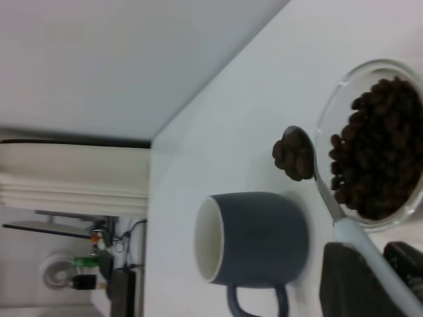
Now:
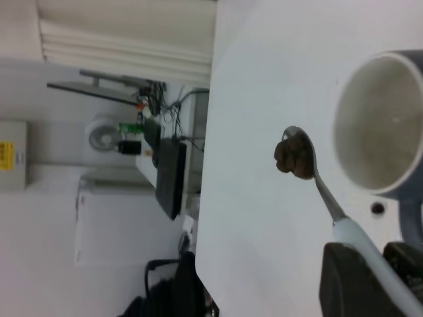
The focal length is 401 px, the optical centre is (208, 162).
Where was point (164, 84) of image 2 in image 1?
[115, 216]
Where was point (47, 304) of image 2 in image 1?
out of view
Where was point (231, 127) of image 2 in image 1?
[163, 250]
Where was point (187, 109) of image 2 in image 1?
[136, 238]
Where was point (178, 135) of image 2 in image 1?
[129, 264]
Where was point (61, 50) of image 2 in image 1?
[17, 197]
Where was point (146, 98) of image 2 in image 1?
[100, 230]
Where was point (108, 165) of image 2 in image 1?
[63, 303]
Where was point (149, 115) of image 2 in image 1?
[103, 247]
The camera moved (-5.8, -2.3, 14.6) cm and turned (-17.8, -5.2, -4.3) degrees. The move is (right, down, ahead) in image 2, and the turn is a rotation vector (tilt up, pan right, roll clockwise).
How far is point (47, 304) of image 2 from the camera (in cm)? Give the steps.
In image 1: out of view, so can't triangulate
Estimated depth ≈ 296.2 cm
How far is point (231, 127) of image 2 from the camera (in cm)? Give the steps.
In image 1: (163, 250)
Lens distortion: small
Corrected for the turn = (163, 250) rotated by (17.8, 5.2, 4.3) degrees = (199, 122)
Parallax in x = 199 - 231 = -32 px
Pixels from centre = 199 - 208 = -9 px
Depth = (focal length · move right - pixels from centre · move ahead) / parallax = (401 · (-5.8) - (-9) · 14.6) / (-32) = (-2325.8 - (-131.4)) / (-32) = -2194.4 / (-32) = 68.6 cm
